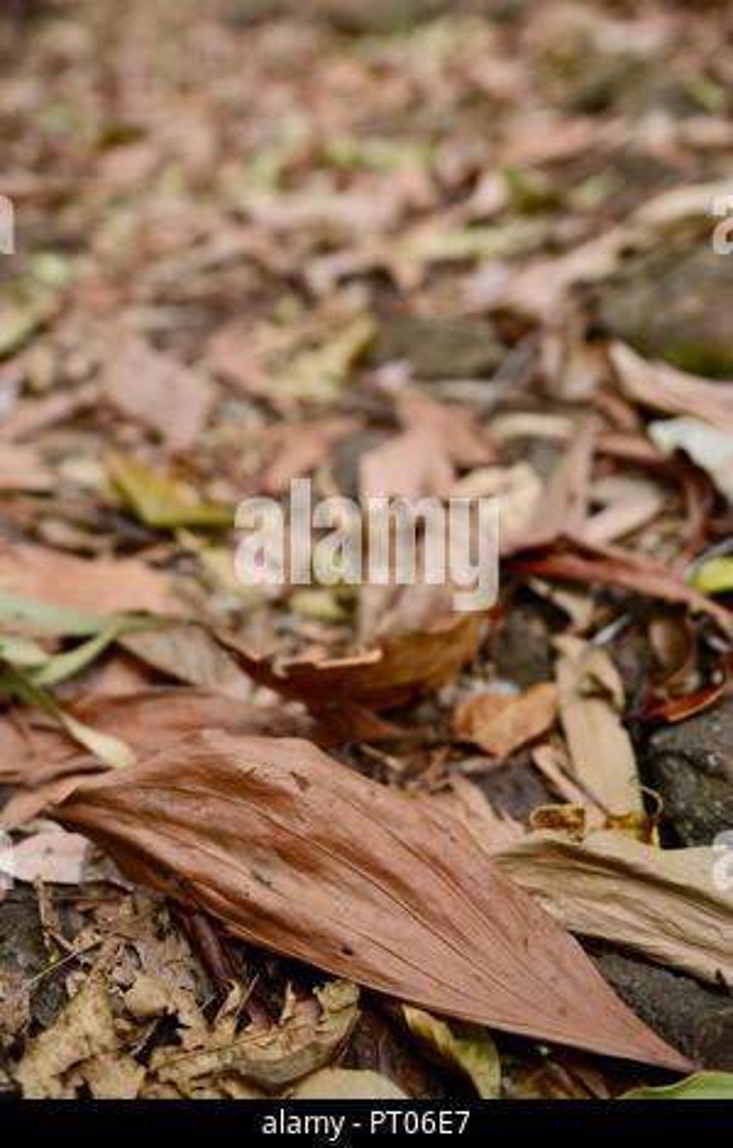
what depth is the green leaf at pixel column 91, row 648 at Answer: The camera is 51.5 cm from the green leaf at pixel column 91, row 648.
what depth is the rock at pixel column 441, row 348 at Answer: The camera is 68.8 cm from the rock at pixel column 441, row 348.
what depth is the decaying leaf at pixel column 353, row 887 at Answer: The camera is 43.4 cm from the decaying leaf at pixel column 353, row 887.
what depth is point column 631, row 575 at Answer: The camera is 52.6 cm from point column 631, row 575.
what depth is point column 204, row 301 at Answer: The camera is 77.2 cm from point column 204, row 301.
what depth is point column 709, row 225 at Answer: The camera is 67.0 cm from point column 709, row 225.
